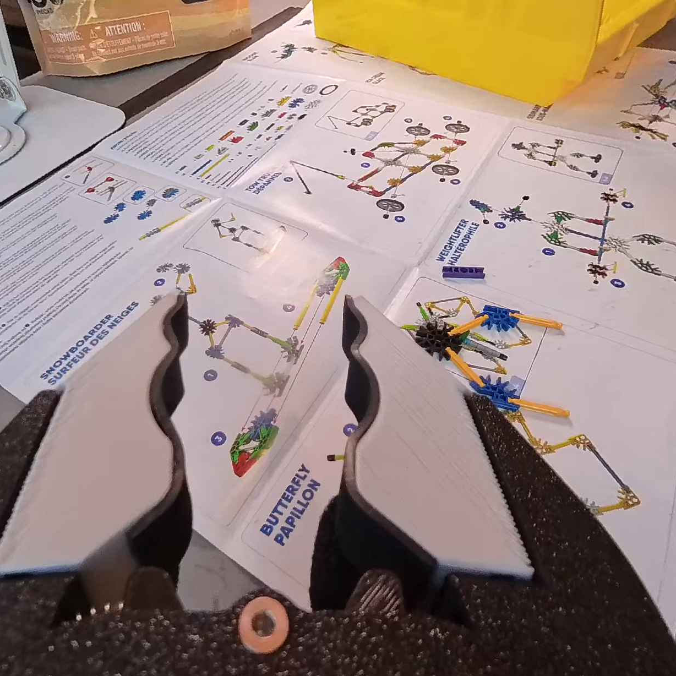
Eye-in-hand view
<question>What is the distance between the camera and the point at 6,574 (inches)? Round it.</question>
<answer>~2in</answer>
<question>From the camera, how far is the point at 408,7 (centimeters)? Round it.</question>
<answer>~41cm</answer>
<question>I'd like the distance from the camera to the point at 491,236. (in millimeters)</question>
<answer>~293mm</answer>
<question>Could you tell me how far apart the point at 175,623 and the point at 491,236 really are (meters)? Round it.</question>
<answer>~0.28m</answer>
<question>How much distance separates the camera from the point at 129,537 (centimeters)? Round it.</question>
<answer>~6cm</answer>
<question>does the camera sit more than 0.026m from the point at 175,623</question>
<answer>yep</answer>
